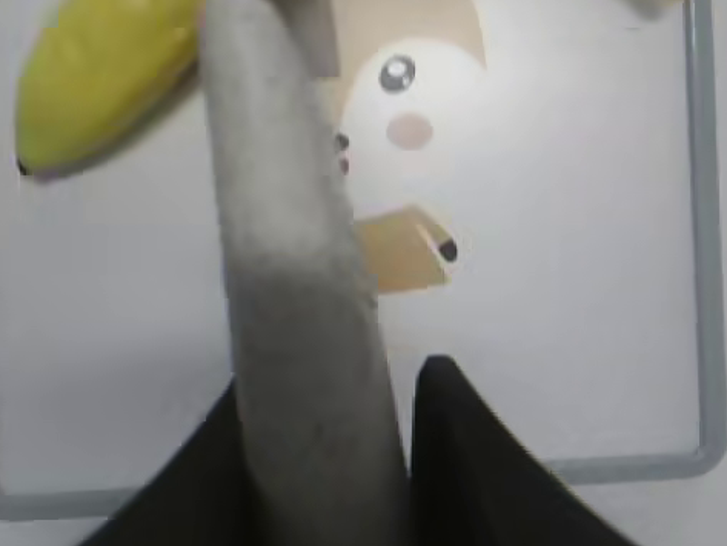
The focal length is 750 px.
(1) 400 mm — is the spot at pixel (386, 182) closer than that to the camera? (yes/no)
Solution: yes
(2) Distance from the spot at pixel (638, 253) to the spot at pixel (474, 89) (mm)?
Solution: It comes to 68 mm.
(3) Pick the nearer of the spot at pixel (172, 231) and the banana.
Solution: I'd say the banana.
